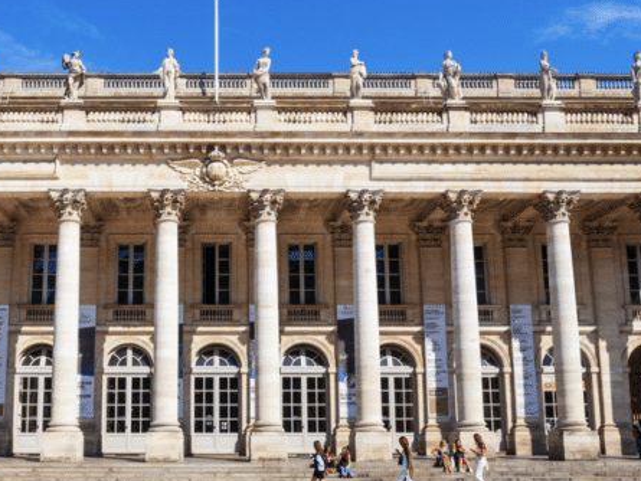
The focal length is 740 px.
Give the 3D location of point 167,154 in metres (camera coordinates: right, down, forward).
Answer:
(-5.52, -3.05, 26.62)

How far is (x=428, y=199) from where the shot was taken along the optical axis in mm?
28480

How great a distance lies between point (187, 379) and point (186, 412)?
1292 millimetres

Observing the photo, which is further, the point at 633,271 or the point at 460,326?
the point at 633,271

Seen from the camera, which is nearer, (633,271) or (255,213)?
(255,213)

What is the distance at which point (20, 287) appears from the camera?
2841cm

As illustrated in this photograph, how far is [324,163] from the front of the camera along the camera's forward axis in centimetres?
2749

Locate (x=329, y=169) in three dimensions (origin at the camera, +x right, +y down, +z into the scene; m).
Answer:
(0.20, -2.50, 27.49)

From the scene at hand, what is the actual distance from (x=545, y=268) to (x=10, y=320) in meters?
21.6

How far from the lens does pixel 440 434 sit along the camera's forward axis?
92.8 feet

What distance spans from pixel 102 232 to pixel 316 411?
11.1 m

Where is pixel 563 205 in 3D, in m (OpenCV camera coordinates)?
(8.45, -1.13, 28.28)

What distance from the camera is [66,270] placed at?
2554cm

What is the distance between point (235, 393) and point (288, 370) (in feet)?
7.52

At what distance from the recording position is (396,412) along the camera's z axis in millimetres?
29322

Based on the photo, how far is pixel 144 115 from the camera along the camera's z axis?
27072mm

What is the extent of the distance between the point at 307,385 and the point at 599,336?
11.7m

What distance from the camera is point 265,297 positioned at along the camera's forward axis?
26.0m

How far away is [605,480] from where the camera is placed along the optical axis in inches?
911

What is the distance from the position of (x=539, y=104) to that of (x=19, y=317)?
70.3 ft
